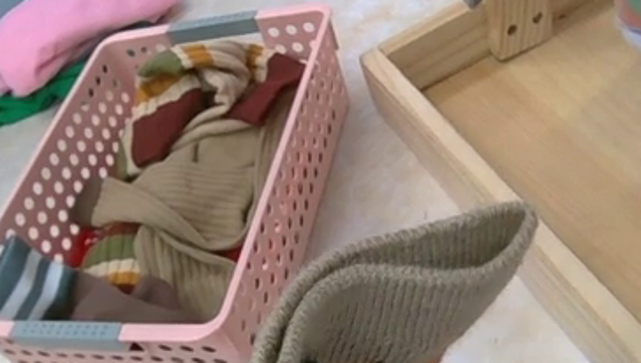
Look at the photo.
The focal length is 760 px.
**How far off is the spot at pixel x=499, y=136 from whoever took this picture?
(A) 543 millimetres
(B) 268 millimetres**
A

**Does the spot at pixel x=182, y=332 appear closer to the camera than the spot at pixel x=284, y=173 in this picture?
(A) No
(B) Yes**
B

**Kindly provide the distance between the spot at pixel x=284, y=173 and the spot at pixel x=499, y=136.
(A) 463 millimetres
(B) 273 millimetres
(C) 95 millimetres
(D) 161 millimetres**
D

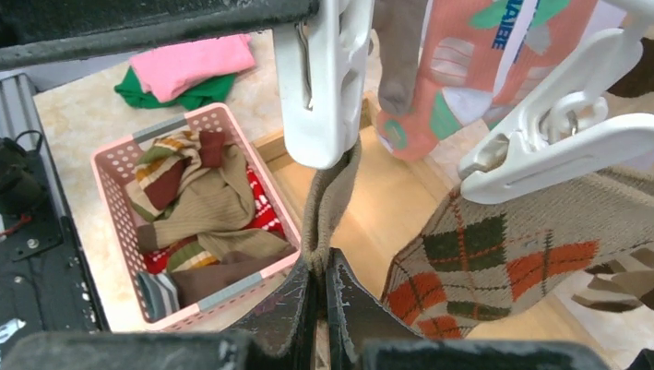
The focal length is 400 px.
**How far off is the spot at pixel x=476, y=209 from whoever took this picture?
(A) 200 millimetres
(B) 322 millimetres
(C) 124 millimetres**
C

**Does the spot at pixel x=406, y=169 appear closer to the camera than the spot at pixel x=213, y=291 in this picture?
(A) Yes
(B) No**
B

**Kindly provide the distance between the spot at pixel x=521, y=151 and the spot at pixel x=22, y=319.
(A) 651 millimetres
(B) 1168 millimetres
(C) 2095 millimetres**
A

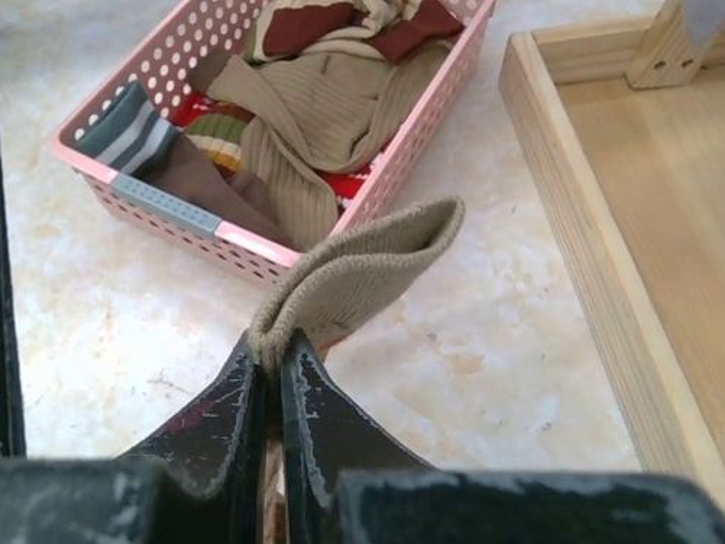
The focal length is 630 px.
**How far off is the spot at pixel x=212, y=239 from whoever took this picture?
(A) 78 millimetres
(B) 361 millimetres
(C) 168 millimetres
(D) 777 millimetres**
B

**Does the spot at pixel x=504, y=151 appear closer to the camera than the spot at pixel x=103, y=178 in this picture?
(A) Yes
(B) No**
B

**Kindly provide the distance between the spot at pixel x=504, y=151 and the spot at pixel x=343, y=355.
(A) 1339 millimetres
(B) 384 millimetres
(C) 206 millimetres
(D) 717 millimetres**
C

